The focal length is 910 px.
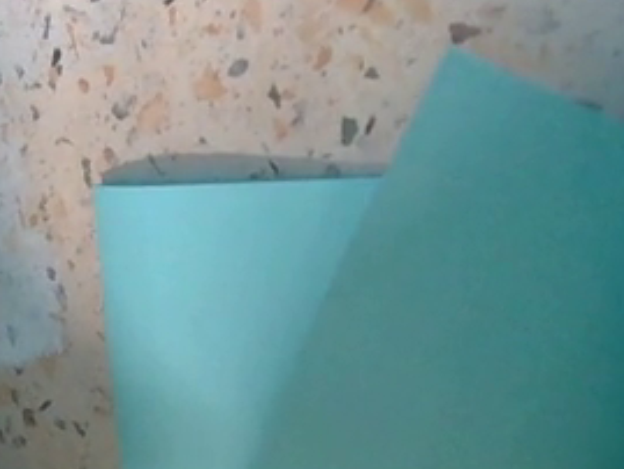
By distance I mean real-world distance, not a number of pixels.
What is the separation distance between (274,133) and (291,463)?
0.113 feet

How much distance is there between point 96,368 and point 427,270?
5.2cm

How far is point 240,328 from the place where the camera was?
0.320ft

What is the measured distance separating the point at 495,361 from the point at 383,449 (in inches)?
0.60

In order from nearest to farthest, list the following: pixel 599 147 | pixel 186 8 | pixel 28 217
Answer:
pixel 599 147, pixel 186 8, pixel 28 217

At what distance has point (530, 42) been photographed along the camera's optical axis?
0.076 meters

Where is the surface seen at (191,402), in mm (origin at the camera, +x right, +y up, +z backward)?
(-14, -20, -104)

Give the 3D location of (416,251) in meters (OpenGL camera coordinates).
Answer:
(0.009, -0.002, -0.083)

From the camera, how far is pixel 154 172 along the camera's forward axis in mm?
104

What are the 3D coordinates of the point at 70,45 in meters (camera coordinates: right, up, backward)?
(-0.029, 0.023, -0.110)

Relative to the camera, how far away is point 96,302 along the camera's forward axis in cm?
11.3

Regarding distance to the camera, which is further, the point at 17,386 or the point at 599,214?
the point at 17,386

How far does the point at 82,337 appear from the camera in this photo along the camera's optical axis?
116 mm

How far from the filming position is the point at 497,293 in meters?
0.078

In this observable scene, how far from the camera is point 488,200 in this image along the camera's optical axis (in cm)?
7.8

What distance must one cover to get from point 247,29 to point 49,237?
0.042 metres

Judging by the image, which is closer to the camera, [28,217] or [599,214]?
[599,214]

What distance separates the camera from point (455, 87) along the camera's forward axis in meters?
0.080

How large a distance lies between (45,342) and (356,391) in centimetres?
5.2

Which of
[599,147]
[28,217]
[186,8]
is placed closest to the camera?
[599,147]

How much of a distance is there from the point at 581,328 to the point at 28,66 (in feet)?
0.250

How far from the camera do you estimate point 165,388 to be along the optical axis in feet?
0.349
